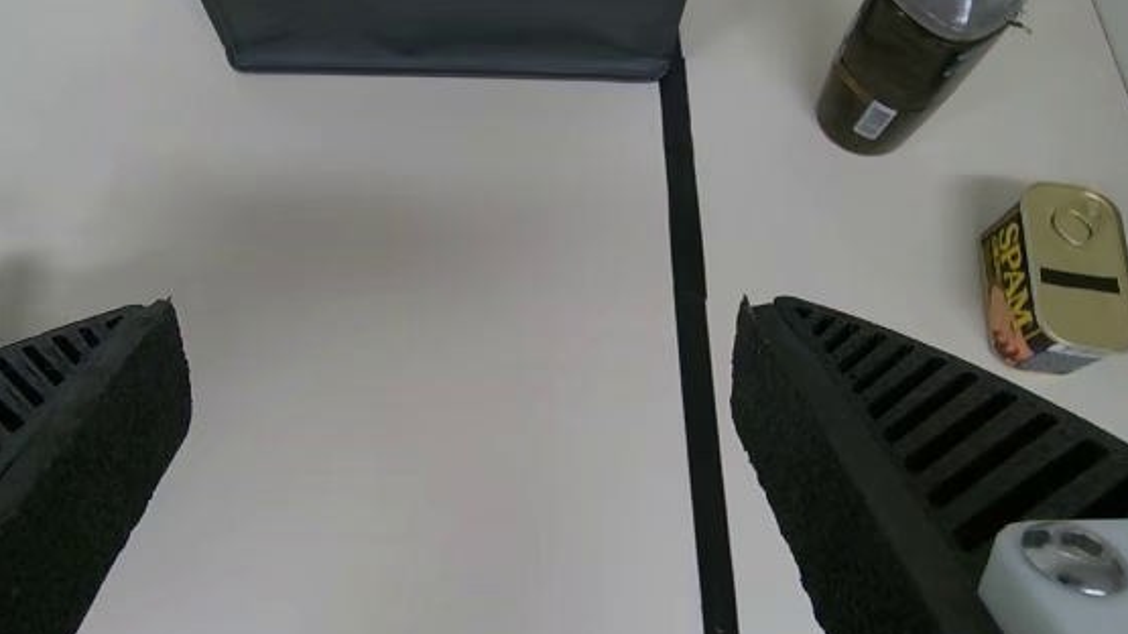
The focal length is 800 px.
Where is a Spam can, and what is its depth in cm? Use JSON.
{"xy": [1055, 261], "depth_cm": 43.6}
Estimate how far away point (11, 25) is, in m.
0.555
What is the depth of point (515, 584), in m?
0.404
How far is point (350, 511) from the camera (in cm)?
41.8
